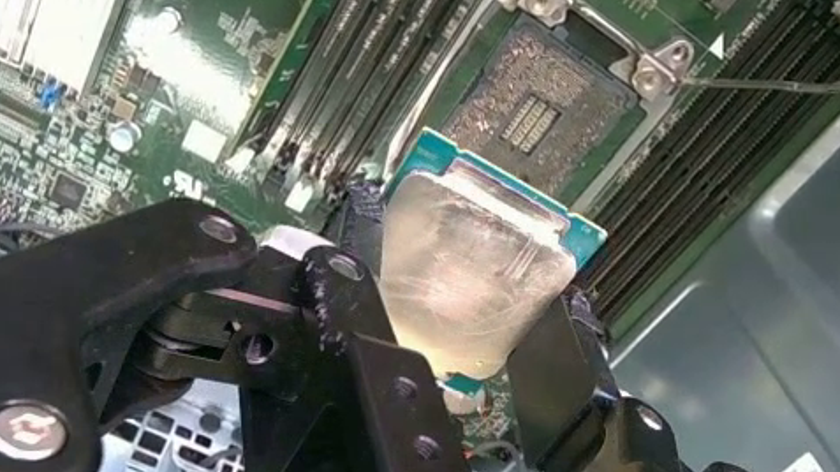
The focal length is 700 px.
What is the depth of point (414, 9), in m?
0.23
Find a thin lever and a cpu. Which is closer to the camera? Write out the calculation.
Thin lever: at (770, 85), depth ≈ 23.8 cm
Cpu: at (471, 250), depth ≈ 14.3 cm
Comparison: 14.3 < 23.8
Closer: cpu
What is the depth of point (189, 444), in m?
0.33
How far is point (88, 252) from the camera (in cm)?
8.5
